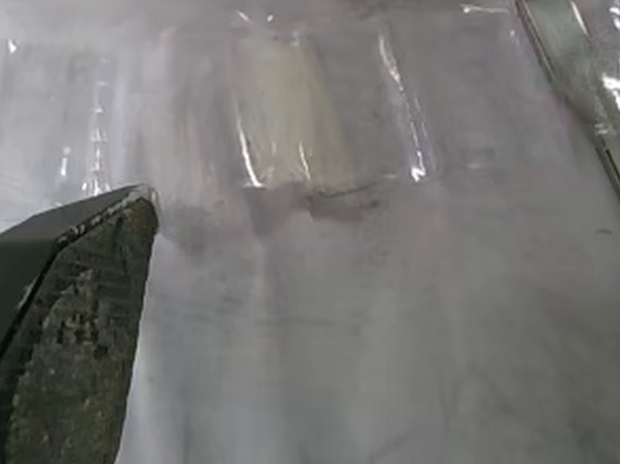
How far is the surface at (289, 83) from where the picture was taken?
11.6 cm, roughly.

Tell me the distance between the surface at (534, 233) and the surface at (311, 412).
Best guess: 3.3 cm.

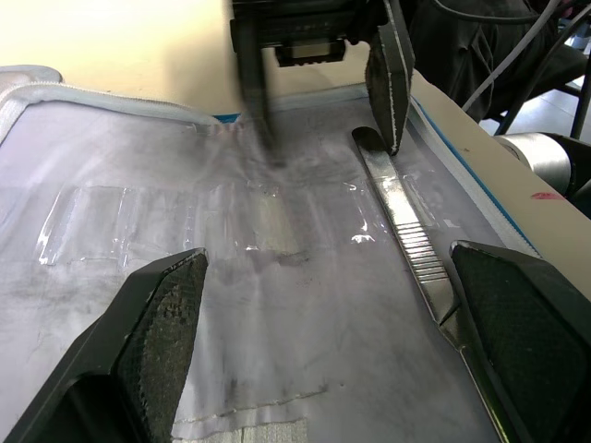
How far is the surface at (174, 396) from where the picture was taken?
7.4 cm, roughly.

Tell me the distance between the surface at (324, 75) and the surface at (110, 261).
Best guess: 14.4 cm.

